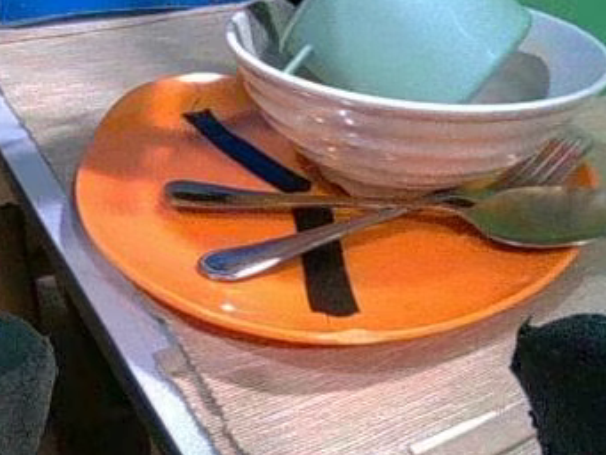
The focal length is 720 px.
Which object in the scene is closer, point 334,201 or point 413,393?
point 413,393

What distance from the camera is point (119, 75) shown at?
0.453 m

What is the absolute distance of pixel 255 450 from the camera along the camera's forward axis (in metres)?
0.210

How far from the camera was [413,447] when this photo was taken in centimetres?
21.9

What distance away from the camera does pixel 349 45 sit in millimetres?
276

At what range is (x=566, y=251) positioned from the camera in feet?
0.919

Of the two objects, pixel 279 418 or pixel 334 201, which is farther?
pixel 334 201

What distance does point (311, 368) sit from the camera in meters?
0.240

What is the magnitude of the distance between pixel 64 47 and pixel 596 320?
1.537 feet

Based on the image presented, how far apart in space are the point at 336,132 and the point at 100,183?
11.7 centimetres

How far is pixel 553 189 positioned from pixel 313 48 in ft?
0.363

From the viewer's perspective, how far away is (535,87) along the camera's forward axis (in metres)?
0.318

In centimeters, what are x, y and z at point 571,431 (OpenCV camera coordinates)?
(3.2, 2.4, 8.7)

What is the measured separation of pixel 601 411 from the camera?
3.21 inches

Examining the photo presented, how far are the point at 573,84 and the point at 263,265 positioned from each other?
0.145m

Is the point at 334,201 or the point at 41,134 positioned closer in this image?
the point at 334,201

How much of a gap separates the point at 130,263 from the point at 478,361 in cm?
12.9

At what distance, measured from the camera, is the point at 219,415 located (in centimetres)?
22.3

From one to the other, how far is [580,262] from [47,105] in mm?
295

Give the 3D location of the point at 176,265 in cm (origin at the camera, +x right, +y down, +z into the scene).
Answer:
(-4.8, 1.5, 26.9)

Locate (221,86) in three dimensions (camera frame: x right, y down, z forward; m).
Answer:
(-0.045, -0.076, 0.396)

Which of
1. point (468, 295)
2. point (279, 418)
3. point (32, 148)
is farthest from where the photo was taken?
point (32, 148)

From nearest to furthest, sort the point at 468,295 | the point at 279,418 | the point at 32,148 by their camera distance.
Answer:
the point at 279,418 < the point at 468,295 < the point at 32,148
